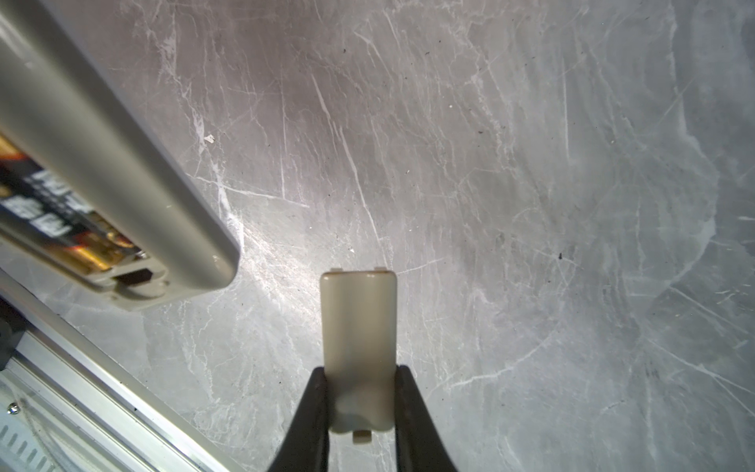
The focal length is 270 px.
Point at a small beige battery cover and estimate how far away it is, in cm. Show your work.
Pixel: (358, 295)
Edges: (358, 271), (358, 443)
Size in pixels = 443 − 271 = 172 px
True size ≈ 5.6 cm
Depth = focal length × true size ÷ size in pixels = 270 × 5.6 ÷ 172 = 8.8 cm
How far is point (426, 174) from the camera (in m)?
0.20
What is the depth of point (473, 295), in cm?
20.2
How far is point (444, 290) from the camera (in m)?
0.20
